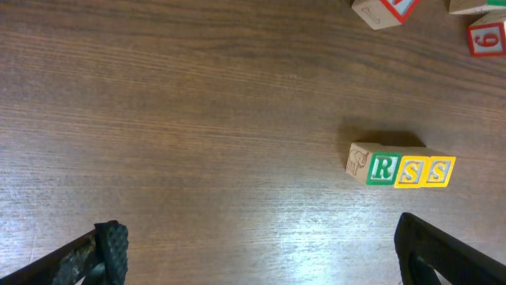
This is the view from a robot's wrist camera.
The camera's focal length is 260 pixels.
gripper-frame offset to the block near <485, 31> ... 20.7 centimetres right / 6.2 centimetres up / 17.7 centimetres forward
